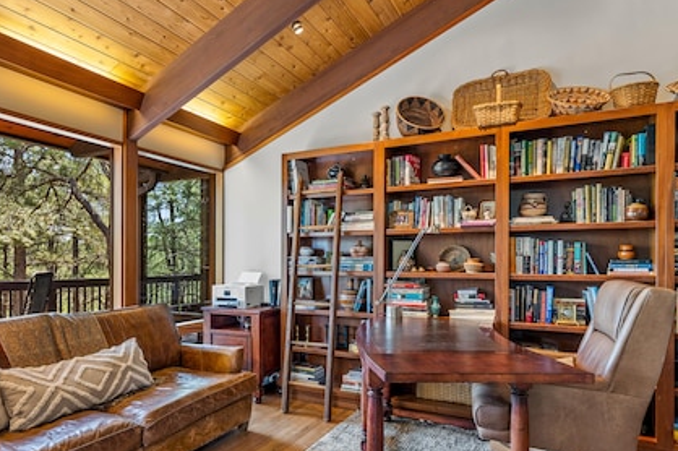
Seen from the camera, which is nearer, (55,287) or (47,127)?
(47,127)

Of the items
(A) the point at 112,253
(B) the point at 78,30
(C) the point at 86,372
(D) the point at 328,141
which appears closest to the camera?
(C) the point at 86,372

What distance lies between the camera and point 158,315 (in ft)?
10.6

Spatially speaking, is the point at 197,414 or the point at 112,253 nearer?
the point at 197,414

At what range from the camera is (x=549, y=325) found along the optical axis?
330 cm

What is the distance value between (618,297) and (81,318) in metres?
2.90

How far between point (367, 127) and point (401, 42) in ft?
2.26

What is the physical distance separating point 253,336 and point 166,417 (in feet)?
5.13

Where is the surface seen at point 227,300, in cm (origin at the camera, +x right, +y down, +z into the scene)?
(-99, 67, 403)

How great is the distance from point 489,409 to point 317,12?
288 centimetres

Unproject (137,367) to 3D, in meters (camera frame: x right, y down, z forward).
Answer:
(-1.21, 0.85, 2.61)

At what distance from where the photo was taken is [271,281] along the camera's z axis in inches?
169

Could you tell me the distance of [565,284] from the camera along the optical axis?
138 inches

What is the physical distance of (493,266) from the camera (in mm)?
3590

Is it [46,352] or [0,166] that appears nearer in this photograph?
[46,352]

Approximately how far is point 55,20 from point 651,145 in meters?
3.70

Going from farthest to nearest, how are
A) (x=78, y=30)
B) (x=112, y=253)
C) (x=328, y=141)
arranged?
(x=328, y=141), (x=112, y=253), (x=78, y=30)

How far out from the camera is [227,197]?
477 centimetres

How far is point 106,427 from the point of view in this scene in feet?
6.51

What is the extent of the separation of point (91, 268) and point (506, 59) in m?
4.16

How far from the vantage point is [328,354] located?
3612 millimetres

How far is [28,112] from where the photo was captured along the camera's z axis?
114 inches

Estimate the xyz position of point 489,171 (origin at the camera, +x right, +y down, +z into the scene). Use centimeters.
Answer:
(102, -37, 355)
